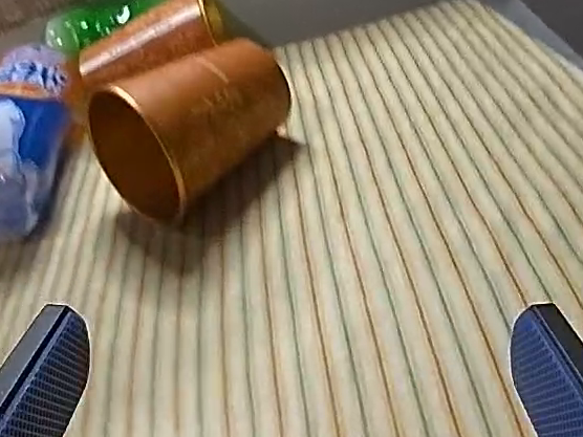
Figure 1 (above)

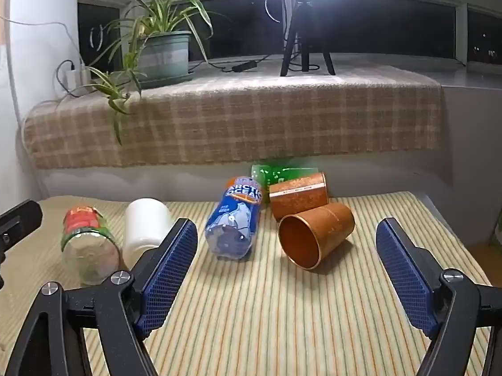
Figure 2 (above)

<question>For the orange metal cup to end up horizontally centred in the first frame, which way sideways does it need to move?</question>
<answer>right</answer>
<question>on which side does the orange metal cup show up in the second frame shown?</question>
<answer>right</answer>
